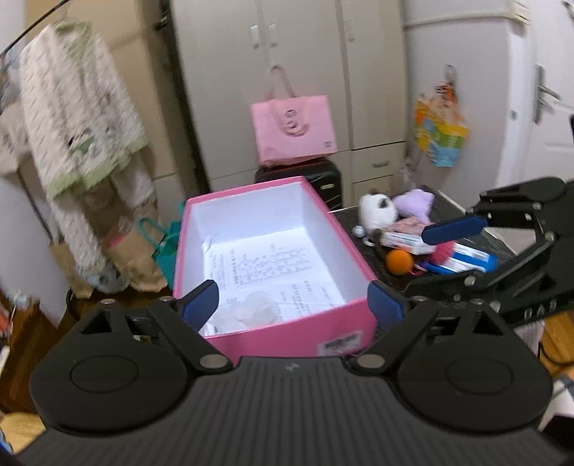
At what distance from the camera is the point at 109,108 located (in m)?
0.830

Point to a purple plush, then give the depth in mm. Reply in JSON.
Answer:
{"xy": [416, 203], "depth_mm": 489}

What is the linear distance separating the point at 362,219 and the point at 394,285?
0.137 meters

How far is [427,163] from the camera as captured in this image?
1.206 m

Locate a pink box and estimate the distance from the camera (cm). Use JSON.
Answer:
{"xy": [287, 337], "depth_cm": 23.3}

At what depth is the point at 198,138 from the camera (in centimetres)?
106.8

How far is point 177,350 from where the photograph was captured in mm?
65

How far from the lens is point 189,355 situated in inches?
2.45

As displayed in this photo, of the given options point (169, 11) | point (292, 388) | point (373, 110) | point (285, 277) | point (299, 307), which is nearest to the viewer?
point (292, 388)

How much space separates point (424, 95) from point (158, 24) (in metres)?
1.316

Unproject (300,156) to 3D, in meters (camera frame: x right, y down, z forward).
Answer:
(0.043, -0.265, 1.057)

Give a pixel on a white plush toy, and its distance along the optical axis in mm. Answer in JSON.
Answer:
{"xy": [376, 212], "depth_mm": 448}

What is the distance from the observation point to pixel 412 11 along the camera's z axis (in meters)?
0.897

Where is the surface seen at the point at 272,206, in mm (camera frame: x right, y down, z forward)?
(-32, -28, 483)

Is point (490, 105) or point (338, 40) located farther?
point (338, 40)

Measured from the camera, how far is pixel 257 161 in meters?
1.190

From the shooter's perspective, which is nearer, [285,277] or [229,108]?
[285,277]

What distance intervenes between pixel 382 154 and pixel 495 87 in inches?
29.73

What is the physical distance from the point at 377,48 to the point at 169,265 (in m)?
1.348

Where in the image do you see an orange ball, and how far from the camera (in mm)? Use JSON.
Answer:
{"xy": [400, 262], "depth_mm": 371}

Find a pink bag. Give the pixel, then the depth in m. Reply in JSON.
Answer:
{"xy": [294, 128], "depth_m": 1.036}

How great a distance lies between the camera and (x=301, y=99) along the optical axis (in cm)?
102.3
